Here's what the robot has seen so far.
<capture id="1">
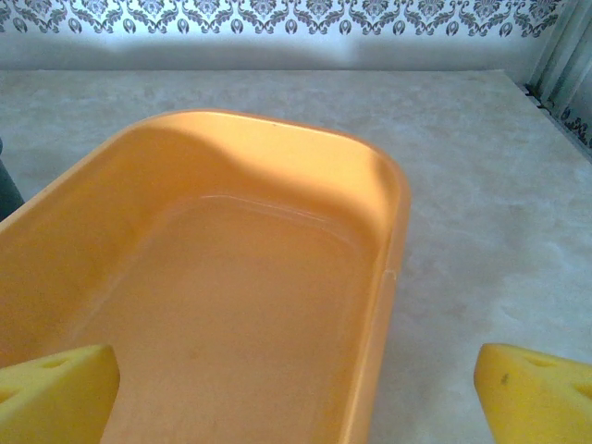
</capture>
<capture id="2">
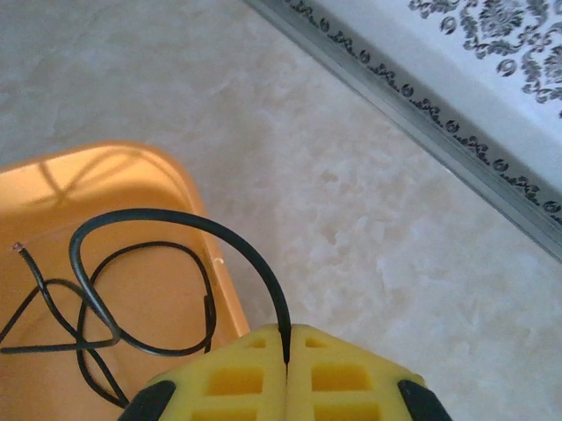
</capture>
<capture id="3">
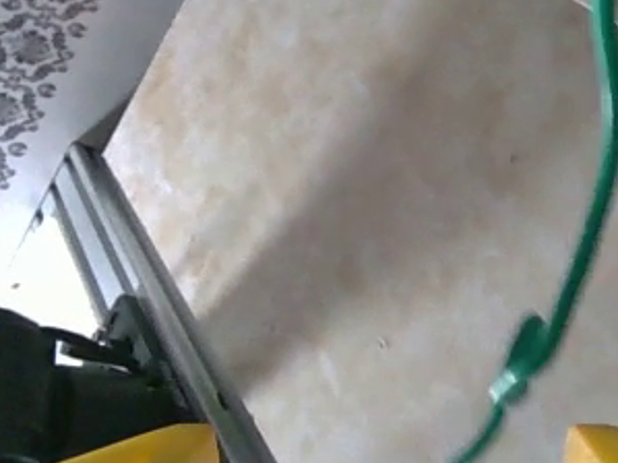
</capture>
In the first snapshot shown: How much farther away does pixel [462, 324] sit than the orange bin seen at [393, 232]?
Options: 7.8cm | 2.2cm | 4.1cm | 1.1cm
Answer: 4.1cm
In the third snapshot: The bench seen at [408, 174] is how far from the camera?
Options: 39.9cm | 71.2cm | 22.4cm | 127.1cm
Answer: 39.9cm
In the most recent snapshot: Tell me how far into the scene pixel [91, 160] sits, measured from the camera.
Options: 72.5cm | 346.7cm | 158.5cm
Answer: 72.5cm
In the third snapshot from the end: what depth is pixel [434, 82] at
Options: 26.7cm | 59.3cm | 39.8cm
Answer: 39.8cm
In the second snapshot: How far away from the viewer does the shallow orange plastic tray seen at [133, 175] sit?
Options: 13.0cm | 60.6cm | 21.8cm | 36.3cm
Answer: 21.8cm
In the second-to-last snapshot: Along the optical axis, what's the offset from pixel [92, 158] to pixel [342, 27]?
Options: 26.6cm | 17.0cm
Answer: 17.0cm
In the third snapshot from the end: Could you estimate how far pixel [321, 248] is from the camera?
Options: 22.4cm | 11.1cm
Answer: 22.4cm
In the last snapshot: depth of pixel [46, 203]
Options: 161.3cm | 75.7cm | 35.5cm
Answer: 75.7cm
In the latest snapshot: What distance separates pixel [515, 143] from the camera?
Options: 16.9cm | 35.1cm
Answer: 35.1cm
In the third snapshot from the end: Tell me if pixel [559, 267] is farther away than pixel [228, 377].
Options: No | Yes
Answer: Yes
